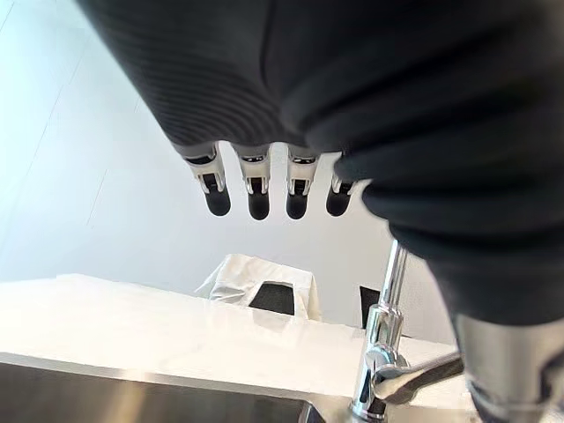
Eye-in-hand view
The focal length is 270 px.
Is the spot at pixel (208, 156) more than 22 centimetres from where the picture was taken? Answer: no
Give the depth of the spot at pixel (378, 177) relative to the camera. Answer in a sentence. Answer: Along the camera's viewing axis, the spot at pixel (378, 177) is 6.8 centimetres out.
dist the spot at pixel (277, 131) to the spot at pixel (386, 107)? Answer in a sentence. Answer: The spot at pixel (277, 131) and the spot at pixel (386, 107) are 4.3 centimetres apart.
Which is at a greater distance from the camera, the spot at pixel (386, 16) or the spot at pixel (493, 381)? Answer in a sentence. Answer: Between the spot at pixel (493, 381) and the spot at pixel (386, 16), the one that lies farther from the camera is the spot at pixel (493, 381).
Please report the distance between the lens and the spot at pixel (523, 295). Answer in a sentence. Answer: The image puts the spot at pixel (523, 295) at a depth of 6.1 centimetres.
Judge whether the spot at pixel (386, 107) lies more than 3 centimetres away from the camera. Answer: yes
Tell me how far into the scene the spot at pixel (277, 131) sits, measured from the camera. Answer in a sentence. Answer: Judging by eye, the spot at pixel (277, 131) is 8.9 centimetres from the camera.
